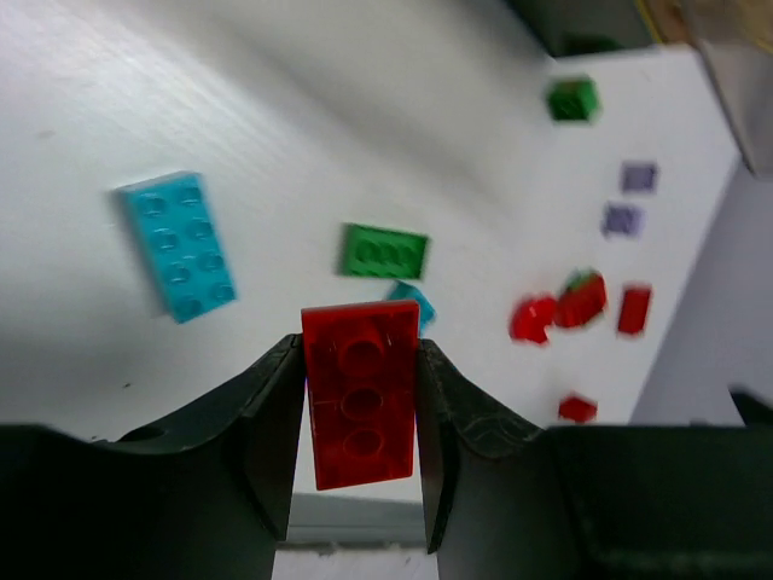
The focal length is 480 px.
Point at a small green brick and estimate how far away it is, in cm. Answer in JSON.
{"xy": [573, 99], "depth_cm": 37.5}
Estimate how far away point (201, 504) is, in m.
0.061
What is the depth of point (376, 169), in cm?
29.5
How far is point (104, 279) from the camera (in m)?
0.212
